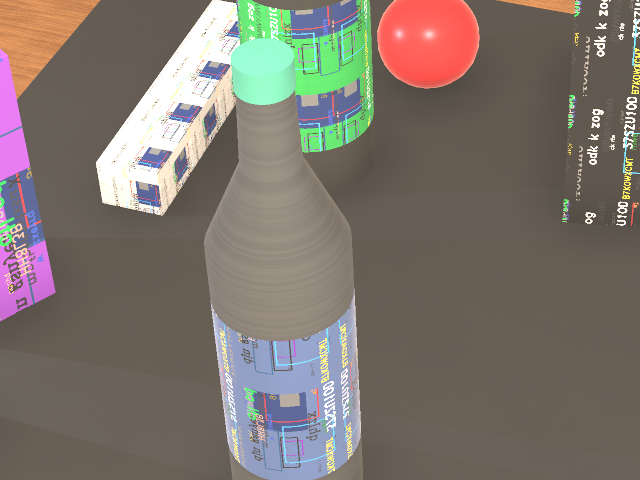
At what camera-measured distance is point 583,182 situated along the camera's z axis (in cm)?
116.3

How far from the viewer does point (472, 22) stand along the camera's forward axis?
1.28 m

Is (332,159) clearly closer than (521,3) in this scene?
Yes

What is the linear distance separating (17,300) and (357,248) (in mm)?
226

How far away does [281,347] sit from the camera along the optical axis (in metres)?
0.91

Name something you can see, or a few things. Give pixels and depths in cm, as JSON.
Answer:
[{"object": "box", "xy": [174, 118], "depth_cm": 123.3}]

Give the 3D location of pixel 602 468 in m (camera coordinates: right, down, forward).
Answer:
(0.164, 0.133, 1.026)

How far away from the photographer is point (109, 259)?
3.880ft

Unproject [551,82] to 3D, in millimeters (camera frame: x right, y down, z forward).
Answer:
(171, -116, 1306)

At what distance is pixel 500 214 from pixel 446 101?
0.432 feet

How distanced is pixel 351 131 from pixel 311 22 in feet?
0.33

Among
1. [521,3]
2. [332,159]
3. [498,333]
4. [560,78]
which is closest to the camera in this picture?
[498,333]

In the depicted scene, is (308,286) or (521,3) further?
(521,3)

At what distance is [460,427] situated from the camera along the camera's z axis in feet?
3.46

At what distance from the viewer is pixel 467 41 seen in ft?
4.17

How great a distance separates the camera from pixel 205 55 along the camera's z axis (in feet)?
4.22

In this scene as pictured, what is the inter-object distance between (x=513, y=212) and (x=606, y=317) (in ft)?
0.38

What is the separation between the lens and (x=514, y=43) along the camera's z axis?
134.5 cm
